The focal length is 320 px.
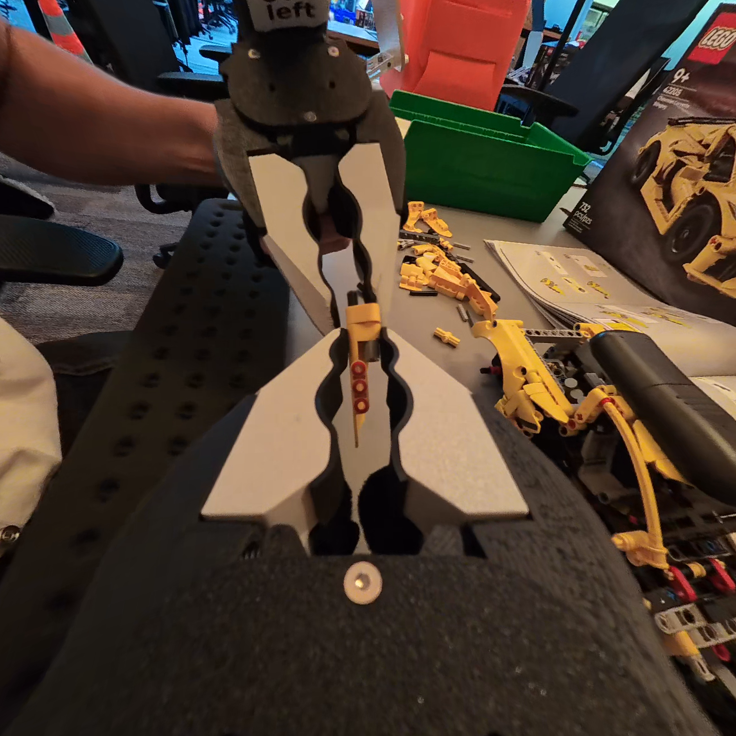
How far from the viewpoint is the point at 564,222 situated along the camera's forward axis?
0.536 metres

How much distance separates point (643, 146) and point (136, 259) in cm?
162.0

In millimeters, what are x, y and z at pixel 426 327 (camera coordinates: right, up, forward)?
(56, 39, 299)

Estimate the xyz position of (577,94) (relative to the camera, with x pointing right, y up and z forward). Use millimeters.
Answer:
(711, 928, 1059)

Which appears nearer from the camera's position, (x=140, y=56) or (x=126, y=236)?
(x=140, y=56)

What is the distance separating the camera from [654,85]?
2594 mm

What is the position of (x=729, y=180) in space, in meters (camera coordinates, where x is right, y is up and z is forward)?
(0.410, 0.214, 0.356)

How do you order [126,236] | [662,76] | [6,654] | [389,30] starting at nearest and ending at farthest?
[6,654], [389,30], [126,236], [662,76]

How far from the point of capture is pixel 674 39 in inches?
33.34

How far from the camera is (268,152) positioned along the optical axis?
155 millimetres

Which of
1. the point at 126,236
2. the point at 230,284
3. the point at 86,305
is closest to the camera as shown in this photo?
the point at 230,284

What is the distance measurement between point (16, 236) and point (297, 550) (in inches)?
16.96

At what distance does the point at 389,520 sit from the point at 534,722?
0.139 meters

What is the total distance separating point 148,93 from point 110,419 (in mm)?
250

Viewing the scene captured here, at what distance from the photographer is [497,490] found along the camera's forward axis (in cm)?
6.8

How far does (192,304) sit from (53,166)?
0.190 metres

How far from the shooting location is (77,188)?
159.7 cm

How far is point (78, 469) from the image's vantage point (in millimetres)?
148

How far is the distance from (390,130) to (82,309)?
138.6cm

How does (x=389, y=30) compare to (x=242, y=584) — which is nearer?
(x=242, y=584)

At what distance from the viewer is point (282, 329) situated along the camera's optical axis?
235mm

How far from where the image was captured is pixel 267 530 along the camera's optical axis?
0.063 metres

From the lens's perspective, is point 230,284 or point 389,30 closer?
point 230,284
